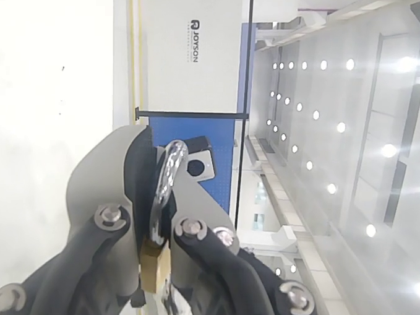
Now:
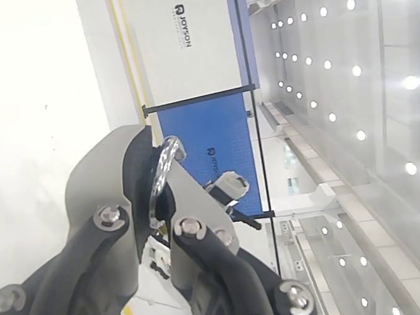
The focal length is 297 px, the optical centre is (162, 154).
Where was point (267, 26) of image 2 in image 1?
[269, 64]
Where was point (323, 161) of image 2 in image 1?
[292, 204]
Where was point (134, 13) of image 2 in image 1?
[150, 16]
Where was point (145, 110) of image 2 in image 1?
[138, 112]
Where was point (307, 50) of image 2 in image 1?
[300, 96]
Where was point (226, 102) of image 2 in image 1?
[217, 124]
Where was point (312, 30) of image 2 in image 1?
[309, 78]
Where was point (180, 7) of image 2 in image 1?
[196, 23]
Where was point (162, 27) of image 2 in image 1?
[173, 37]
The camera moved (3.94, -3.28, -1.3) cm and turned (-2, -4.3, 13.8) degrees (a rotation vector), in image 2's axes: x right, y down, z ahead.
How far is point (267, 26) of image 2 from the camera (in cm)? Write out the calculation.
Same point in image 1: (269, 64)
Lens distortion: small
Without the rotation = (269, 64) rotated by (2, 4.3, -13.8) degrees = (269, 23)
Parallax in y = 23 − 26 = -3 px, too small to triangulate
Depth ≈ 757.0 cm
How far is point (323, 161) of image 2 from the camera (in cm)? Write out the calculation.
Same point in image 1: (292, 204)
Lens distortion: small
Without the rotation = (292, 204) rotated by (2, 4.3, -13.8) degrees = (326, 159)
Parallax in x = 326 − 323 = 3 px, too small to triangulate
Depth ≈ 697.6 cm
